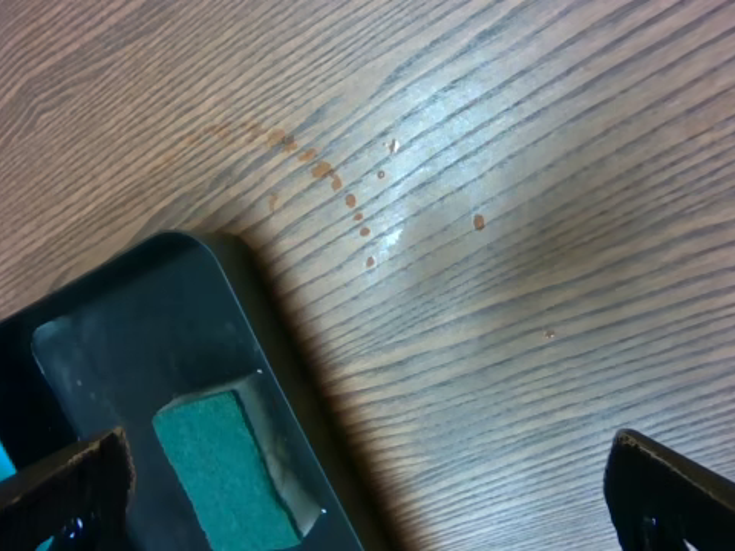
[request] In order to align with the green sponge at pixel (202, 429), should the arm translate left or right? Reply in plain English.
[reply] The green sponge? left.
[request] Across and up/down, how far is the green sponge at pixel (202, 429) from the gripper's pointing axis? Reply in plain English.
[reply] The gripper should go 8.6 centimeters left and 11.1 centimeters down.
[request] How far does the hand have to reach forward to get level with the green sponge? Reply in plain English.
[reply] Approx. 13.0 centimeters.
